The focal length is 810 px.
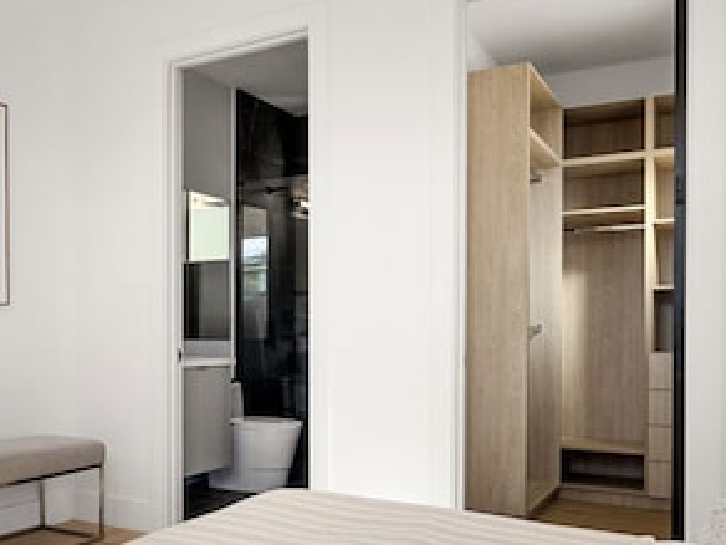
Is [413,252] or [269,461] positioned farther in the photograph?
[269,461]

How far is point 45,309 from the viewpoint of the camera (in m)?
3.89

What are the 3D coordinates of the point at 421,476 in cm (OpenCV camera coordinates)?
(22, 83, 329)

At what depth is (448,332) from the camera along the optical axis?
10.8 feet

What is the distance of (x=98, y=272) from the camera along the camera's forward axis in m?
4.01

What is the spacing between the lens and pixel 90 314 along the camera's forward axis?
4015mm

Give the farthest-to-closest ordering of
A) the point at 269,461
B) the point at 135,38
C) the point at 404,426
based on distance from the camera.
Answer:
the point at 269,461 → the point at 135,38 → the point at 404,426

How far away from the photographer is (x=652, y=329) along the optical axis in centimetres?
513

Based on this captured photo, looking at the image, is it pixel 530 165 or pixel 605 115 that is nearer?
pixel 530 165

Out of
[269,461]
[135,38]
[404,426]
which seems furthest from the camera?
[269,461]

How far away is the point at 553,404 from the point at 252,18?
2.85 meters

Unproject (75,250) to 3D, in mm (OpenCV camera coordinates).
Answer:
(-1510, -123, 4074)

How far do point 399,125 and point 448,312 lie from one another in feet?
2.60

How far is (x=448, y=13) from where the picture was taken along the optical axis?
11.1 feet

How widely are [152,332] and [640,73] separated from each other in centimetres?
349

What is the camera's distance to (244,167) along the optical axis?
17.7 ft

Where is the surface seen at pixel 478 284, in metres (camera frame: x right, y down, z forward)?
(0.55, 0.07, 4.23)

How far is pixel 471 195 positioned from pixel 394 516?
8.45 feet

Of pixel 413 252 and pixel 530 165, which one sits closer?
pixel 413 252

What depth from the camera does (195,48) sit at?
3.86 meters

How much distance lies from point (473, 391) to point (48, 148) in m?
2.50

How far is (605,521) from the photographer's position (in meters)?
4.55

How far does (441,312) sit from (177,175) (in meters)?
1.50
